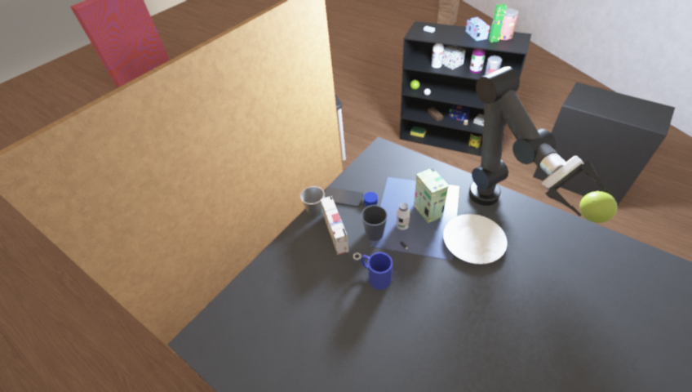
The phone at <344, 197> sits 1.46 m from the camera.
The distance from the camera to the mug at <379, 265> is 1.23 m.
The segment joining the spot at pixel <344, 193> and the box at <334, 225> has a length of 0.24 m.
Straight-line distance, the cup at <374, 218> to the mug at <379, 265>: 0.18 m.
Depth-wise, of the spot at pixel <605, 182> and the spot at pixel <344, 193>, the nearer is the spot at pixel <344, 193>.
